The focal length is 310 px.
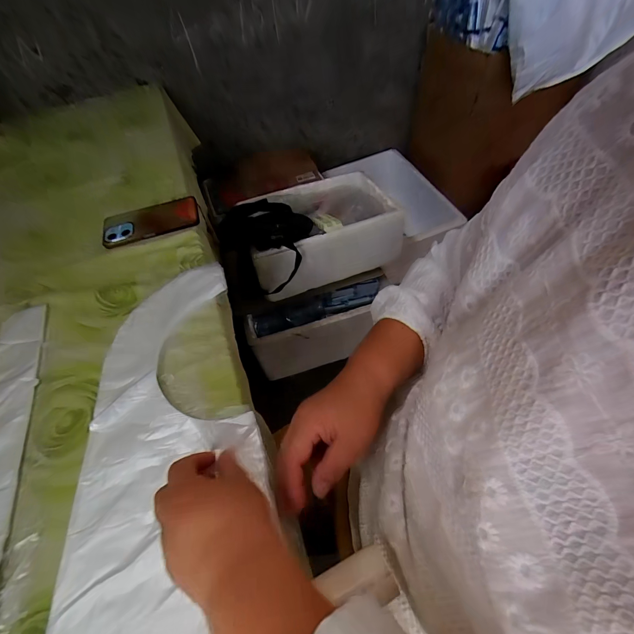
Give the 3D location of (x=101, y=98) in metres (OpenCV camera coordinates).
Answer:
(-0.548, -0.554, 0.799)

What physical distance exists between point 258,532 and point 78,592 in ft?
0.64

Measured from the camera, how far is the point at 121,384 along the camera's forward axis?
0.39 metres

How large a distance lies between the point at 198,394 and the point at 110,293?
0.23m

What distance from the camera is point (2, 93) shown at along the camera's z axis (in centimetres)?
74.2

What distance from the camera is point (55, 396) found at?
392mm

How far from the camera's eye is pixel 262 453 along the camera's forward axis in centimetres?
33.8

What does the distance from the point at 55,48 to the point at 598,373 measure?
1073mm

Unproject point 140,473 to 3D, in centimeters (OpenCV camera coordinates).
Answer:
(-18.8, 16.7, 33.6)

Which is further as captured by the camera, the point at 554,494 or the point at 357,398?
the point at 357,398

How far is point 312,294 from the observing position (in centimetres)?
91.6

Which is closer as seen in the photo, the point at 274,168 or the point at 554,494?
the point at 554,494

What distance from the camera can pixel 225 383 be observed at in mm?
392

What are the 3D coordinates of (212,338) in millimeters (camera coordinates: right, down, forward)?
(-143, 29, 429)

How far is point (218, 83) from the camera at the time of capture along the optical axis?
89.6 cm

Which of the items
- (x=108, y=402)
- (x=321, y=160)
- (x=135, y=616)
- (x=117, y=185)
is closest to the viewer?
(x=135, y=616)

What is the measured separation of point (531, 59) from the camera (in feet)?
2.89

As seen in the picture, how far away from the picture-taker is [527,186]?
21.4cm

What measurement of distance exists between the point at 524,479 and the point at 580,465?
1.08 inches

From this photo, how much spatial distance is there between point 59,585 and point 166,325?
0.28m

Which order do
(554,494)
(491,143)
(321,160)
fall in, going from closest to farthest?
(554,494) < (491,143) < (321,160)

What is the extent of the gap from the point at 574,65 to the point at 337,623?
1336mm

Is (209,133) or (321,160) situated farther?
(321,160)
